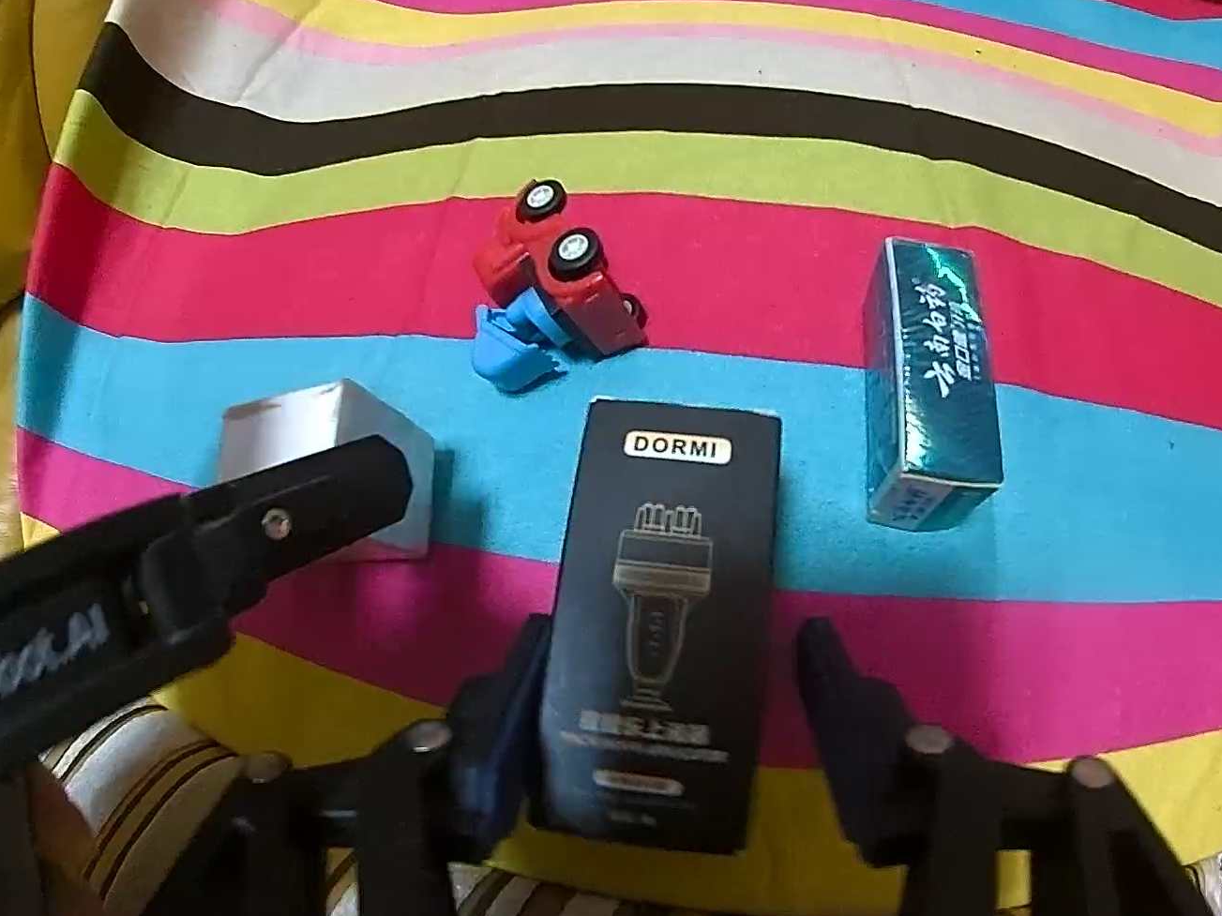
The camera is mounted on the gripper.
How do I get the black box near x=653, y=689 to the location of the white box near x=283, y=427? Answer in camera directions: left/right, up/down, forward/back. I need it in centimetres. Count right and up and forward as positive. Return JSON. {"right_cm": -8.2, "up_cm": 4.5, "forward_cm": 1.6}
Is the 2 cm finger gap too small to fit the black box near x=653, y=689? Return JSON. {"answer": true}
